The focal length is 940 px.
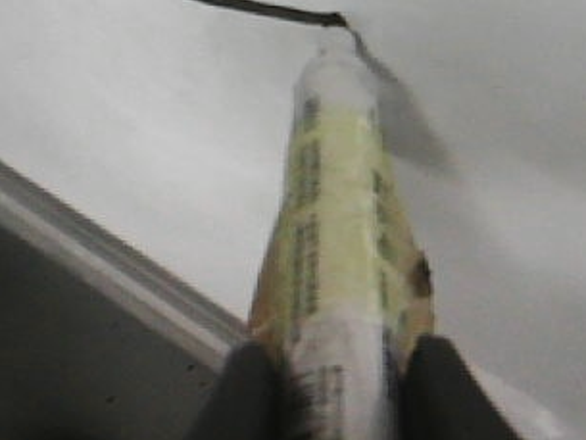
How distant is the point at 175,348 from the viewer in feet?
0.84

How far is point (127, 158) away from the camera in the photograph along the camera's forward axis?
23.7 centimetres

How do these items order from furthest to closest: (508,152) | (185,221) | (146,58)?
(185,221)
(146,58)
(508,152)

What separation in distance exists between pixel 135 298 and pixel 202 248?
30 millimetres

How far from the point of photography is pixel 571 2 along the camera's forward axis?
150 millimetres

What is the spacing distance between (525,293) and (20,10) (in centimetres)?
13.9

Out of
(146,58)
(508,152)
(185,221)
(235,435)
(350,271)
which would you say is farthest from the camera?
(185,221)

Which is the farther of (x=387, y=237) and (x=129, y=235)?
(x=129, y=235)

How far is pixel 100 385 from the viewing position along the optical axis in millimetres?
1159

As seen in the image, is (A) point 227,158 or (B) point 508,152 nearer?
(B) point 508,152

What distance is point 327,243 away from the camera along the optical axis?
128 millimetres

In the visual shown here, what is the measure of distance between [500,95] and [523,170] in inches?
0.60

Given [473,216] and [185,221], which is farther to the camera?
[185,221]

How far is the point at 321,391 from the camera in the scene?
4.31 inches

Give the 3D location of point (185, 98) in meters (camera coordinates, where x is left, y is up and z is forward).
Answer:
(0.025, 0.028, 0.215)

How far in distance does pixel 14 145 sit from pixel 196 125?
0.231 ft

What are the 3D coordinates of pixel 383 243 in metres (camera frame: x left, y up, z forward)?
(-0.013, -0.003, 0.132)

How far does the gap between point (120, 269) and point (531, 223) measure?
0.404 ft

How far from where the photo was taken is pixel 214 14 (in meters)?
0.20

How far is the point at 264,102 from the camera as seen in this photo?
201mm

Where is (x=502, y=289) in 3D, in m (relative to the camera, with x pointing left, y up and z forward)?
(-0.042, -0.014, 0.190)

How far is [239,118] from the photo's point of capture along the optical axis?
0.682ft

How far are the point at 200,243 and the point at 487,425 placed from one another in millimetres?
152
